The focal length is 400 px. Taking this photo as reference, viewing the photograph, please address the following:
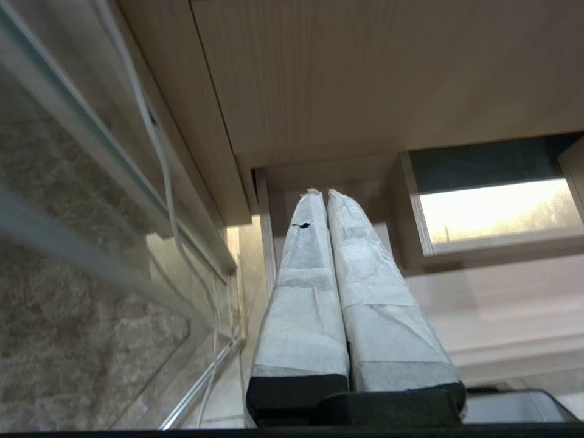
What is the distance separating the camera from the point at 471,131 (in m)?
0.612

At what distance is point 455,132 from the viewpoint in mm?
609

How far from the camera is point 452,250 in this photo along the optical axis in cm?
66.0

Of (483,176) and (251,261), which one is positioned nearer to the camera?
(483,176)

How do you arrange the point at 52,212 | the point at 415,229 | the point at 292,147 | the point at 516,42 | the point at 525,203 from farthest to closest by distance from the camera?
the point at 525,203 > the point at 415,229 > the point at 292,147 > the point at 516,42 > the point at 52,212

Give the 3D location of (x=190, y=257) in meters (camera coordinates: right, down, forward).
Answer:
(-0.159, 0.060, 0.605)

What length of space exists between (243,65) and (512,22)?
0.923 feet

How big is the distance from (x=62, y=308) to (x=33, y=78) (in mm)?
829

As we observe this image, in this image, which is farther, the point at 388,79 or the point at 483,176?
the point at 483,176

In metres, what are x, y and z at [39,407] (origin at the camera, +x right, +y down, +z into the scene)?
(-0.560, 0.418, 0.848)

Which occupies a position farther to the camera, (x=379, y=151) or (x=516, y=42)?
(x=379, y=151)

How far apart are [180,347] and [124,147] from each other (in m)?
0.642

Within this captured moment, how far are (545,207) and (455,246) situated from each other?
1.076 ft

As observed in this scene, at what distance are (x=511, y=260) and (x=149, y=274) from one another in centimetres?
68.5

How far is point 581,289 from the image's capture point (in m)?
0.754

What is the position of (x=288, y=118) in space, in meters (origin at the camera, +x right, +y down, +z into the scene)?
(-0.007, -0.130, 0.513)

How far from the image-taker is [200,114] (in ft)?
1.555

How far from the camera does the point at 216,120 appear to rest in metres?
0.491

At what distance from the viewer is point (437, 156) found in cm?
87.5

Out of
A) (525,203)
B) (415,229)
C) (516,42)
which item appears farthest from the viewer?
(525,203)

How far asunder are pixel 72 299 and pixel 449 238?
880mm

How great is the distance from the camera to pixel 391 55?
1.401 ft

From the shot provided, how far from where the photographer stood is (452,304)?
737mm
